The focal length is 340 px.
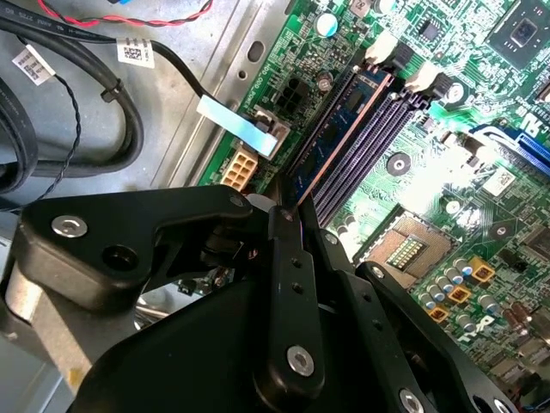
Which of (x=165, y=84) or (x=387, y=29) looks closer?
(x=387, y=29)

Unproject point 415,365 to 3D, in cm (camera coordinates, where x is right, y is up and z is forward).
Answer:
(3.9, -4.4, 9.3)

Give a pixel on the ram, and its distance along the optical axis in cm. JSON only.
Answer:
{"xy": [339, 129], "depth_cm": 13.7}

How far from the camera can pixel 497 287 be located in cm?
20.6

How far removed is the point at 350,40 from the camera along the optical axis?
141mm

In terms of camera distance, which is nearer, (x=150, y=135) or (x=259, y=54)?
(x=259, y=54)

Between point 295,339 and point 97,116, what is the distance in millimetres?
154

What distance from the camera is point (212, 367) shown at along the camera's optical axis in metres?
0.062

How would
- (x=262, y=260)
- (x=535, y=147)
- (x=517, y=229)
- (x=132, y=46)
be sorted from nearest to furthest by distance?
1. (x=262, y=260)
2. (x=132, y=46)
3. (x=535, y=147)
4. (x=517, y=229)

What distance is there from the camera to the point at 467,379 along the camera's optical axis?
8.1 centimetres

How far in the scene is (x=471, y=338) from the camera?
226 millimetres

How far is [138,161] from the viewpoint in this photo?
0.179m

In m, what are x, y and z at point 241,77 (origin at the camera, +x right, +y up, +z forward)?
(-0.015, 0.059, 0.157)

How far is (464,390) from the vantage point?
0.076 m

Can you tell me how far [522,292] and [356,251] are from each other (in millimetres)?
113

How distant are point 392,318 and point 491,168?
0.113 meters

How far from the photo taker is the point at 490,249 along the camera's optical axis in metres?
0.192

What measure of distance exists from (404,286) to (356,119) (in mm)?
115
